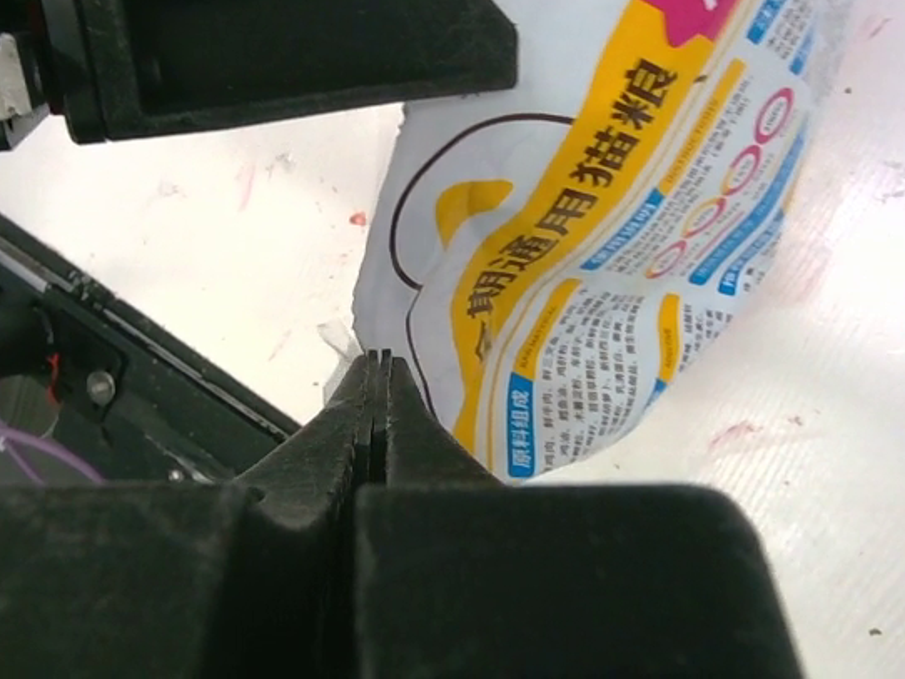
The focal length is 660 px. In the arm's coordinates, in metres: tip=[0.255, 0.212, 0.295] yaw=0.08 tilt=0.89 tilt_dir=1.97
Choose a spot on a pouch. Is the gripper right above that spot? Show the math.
Pouch: pixel (623, 196)
Going straight down, the gripper lands at: (432, 348)
Offset right in the image ≈ 0.048 m
Offset up in the image ≈ 0.041 m
Image right, in the arm's axes = (cos(yaw), sin(yaw)) = (cos(0.08), sin(0.08)) = (0.997, 0.080)
Image up, in the arm's axes = (-sin(yaw), cos(yaw)) = (-0.080, 0.997)
Move = offset right × image right + offset up × image up = 0.048 × (0.997, 0.080) + 0.041 × (-0.080, 0.997) = (0.045, 0.045) m
New position = tip + move = (0.255, 0.212) + (0.045, 0.045) = (0.300, 0.257) m
Distance to move = √(0.045² + 0.045²) = 0.064 m
Lined up (within 0.02 m)? 0.064 ≥ 0.02, so no
